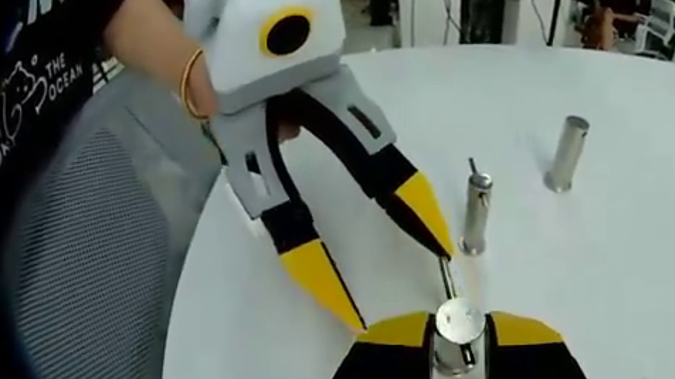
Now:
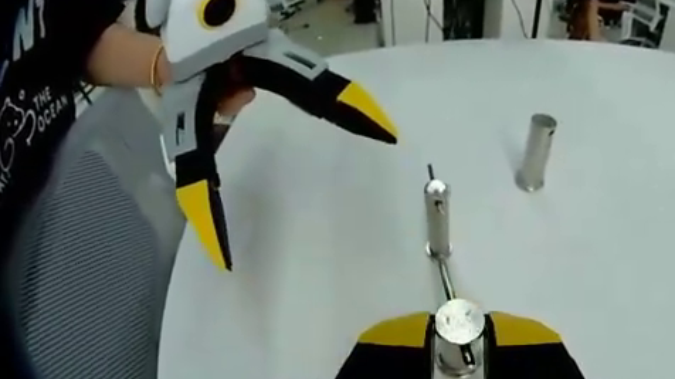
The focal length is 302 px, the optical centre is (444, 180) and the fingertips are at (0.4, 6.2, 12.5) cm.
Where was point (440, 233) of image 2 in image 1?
[476, 227]
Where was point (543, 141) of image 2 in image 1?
[576, 142]
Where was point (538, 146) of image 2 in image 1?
[570, 147]
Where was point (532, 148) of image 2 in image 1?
[564, 149]
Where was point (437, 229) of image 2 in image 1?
[474, 223]
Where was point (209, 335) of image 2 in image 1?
[216, 329]
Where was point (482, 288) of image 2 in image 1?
[506, 286]
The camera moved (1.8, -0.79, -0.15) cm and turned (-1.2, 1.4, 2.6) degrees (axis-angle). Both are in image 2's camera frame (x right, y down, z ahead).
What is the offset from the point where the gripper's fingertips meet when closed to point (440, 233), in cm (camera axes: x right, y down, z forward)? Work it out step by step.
Same point in image 1: (476, 227)
Lens distortion: small
With the camera's turn undone = (476, 227) rotated by (1.2, -1.4, -2.6) degrees = (470, 219)
Shift in x = 470 - 440 = 30 px
Pixels from centre = 470 - 444 = 26 px
Depth = (focal length * move right - pixels from centre * move ahead) / shift = (302 * 1.8 - 26 * (-0.15)) / 30 = (543.6 - (-3.9)) / 30 = 547.5 / 30 = 18.2 cm
Right of the camera = (x - centre x) * depth / focal length = (440 - 444) * 18.2 / 302 = -0.2 cm
Down from the camera = (y - centre y) * depth / focal length = (233 - 180) * 18.2 / 302 = 3.2 cm
From the fingertips = (right, down, depth) - fingertips = (-0.2, 3.2, 18.2) - (0.4, 6.2, 12.5) = (-0.6, -3.0, 5.7) cm
Between the fingers? no
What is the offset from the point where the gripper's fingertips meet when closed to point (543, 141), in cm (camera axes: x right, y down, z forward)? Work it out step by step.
Same point in image 1: (576, 142)
Lens distortion: too large to triangulate
Estimated depth ~ 21.1 cm
Right of the camera ~ 7.2 cm
Down from the camera ~ -2.9 cm
From the fingertips = (right, down, depth) - fingertips = (7.2, -2.9, 21.1) - (0.4, 6.2, 12.5) = (6.8, -9.1, 8.6) cm
Between the fingers? no
